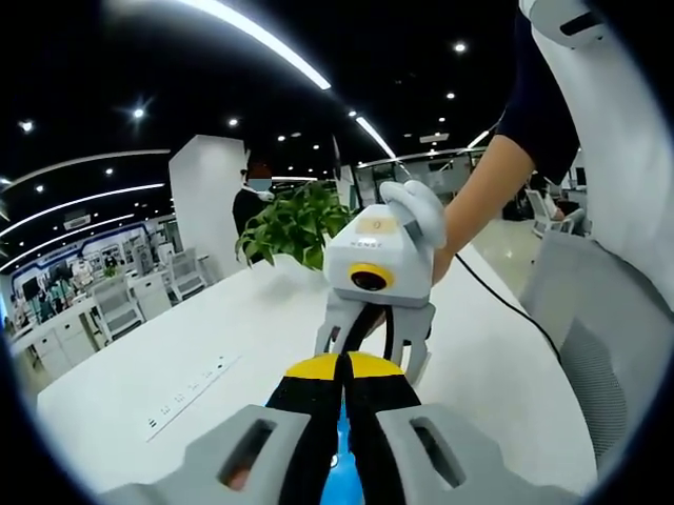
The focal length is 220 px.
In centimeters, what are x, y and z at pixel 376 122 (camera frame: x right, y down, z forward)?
(78.6, -293.7, 435.6)

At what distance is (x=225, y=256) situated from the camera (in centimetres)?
295.6

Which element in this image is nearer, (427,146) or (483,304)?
(483,304)

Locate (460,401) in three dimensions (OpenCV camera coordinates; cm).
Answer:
(15.0, 18.7, 20.3)

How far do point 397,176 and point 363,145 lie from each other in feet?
3.848

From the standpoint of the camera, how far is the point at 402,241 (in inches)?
4.87

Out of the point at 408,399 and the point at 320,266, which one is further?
the point at 320,266

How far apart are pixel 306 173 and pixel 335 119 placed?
1.762m

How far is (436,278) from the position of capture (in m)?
0.204

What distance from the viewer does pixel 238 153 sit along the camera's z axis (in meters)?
3.339

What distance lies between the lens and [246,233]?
28.39 inches

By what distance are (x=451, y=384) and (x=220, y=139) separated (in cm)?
405.2

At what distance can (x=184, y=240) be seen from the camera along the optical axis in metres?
3.026

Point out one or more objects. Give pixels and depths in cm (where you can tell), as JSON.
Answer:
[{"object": "grey mesh chair", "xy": [590, 359]}, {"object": "white column", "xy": [205, 194], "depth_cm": 270.8}, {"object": "leafy plant", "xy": [300, 225], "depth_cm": 64.0}]

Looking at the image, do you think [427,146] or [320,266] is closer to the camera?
[320,266]

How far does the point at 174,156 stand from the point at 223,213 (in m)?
1.610

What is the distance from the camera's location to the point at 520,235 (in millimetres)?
3331

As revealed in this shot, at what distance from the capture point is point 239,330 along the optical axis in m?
0.503
